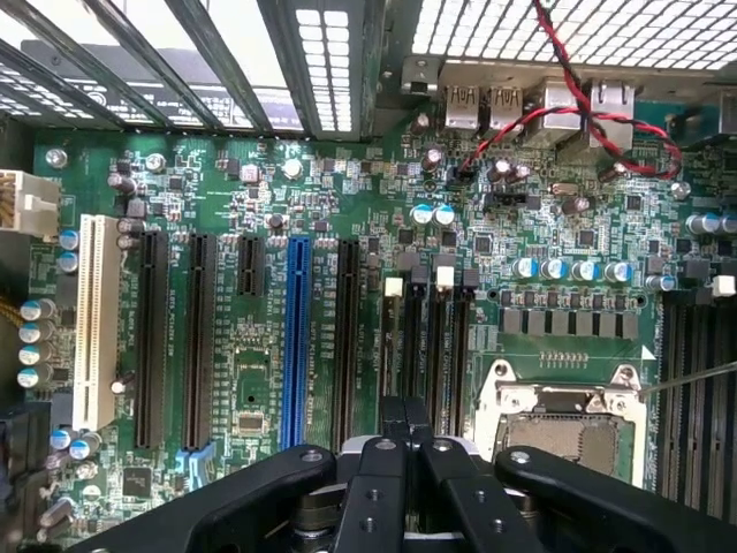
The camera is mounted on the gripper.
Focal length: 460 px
Estimate the distance between the camera and the processor socket at (564,422). -> Maybe 19.7 cm.
Distance between the processor socket at (564,422) and point (146,430) please -> They're about 17.7 cm apart.
So how far is point (673,489) from point (659,289)? -> They're about 8.9 cm apart.
Along the viewing direction, how far away is point (306,100)? -> Approximately 15.1 cm.
how far point (304,278) from point (306,100) -> Roughly 6.9 cm in a straight line.
What is the direct line distance between point (181,326) and point (320,127)? -> approx 10.2 cm
depth from camera for point (146,430) -> About 18.5 cm from the camera.
Give the depth of point (320,127) relative to the camera. -> It's 17.8 cm away.
